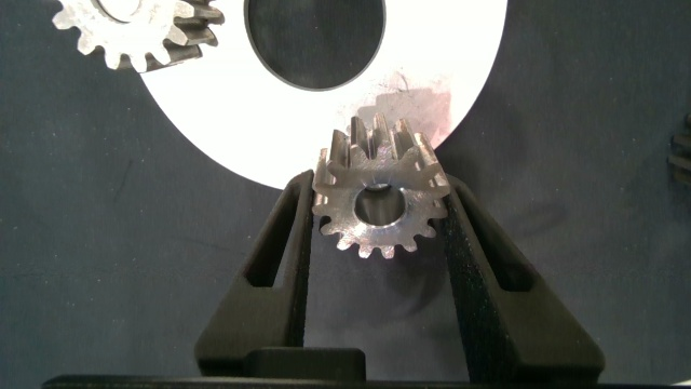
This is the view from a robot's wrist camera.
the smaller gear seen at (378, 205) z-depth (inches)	4.4
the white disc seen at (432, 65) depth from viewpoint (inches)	5.4
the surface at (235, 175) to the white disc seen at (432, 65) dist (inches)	3.7
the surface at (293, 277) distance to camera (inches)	3.1
